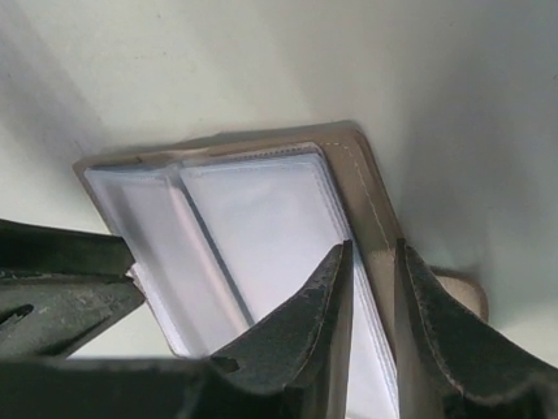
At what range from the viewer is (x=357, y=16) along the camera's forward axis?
11.9cm

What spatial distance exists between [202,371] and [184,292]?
0.201m

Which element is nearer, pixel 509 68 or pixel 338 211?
pixel 509 68

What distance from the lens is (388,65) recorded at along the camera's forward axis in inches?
4.73

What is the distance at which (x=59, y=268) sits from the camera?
9.31 inches

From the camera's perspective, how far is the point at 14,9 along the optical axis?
217 millimetres

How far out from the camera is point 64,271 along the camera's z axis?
0.778ft

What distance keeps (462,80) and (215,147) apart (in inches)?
3.48

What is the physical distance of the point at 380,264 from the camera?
5.94 inches

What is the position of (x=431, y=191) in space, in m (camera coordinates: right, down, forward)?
(0.037, -0.004, 0.131)

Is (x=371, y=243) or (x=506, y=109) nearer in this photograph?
(x=506, y=109)

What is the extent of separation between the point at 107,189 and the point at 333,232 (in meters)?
0.111

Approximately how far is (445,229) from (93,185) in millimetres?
156

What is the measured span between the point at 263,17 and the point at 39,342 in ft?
0.478

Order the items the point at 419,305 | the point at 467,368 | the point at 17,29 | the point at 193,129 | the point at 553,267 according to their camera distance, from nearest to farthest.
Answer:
the point at 467,368, the point at 419,305, the point at 553,267, the point at 193,129, the point at 17,29

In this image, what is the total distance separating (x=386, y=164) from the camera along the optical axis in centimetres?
13.5

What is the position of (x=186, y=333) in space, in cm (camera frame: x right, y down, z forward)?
(-3.8, 5.3, 25.0)

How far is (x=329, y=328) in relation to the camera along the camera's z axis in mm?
91

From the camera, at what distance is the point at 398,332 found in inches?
5.06

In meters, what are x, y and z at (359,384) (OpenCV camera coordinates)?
(0.027, 0.059, 0.188)

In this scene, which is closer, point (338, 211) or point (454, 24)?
point (454, 24)

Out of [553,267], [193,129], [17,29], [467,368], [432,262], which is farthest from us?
[17,29]

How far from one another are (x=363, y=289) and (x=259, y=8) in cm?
8.0
